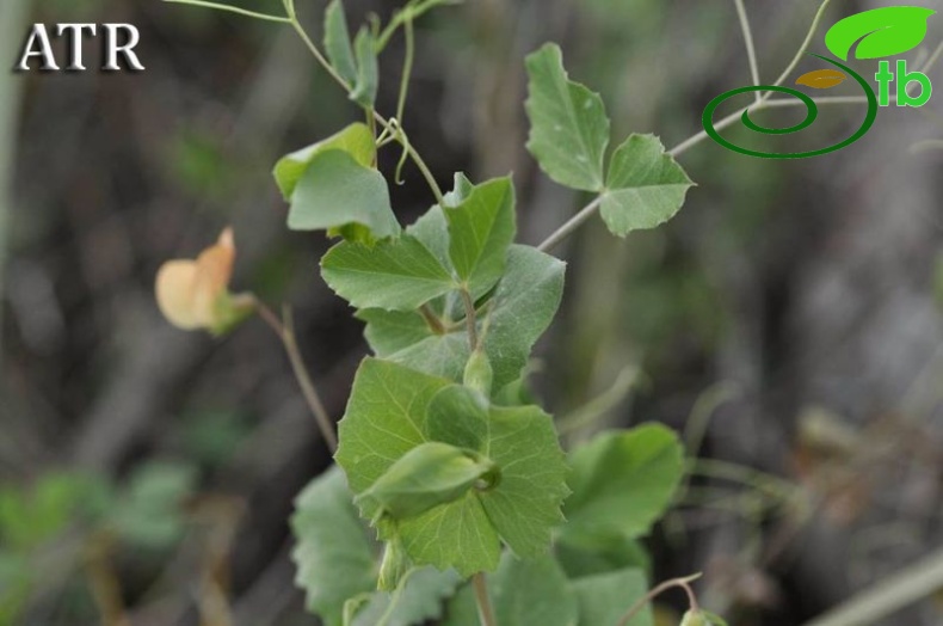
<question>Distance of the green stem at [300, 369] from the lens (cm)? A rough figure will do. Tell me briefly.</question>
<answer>The distance from the camera to the green stem at [300, 369] is 33 cm.</answer>
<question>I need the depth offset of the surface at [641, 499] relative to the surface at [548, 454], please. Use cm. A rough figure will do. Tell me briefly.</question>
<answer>Measured from the camera, the surface at [641, 499] sits behind the surface at [548, 454] by 7 cm.</answer>
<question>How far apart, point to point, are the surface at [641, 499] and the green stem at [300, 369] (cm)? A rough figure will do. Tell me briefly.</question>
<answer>The distance from the surface at [641, 499] to the green stem at [300, 369] is 7 cm.</answer>
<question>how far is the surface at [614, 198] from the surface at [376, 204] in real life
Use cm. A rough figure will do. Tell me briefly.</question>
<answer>The surface at [376, 204] and the surface at [614, 198] sit about 5 cm from each other.</answer>
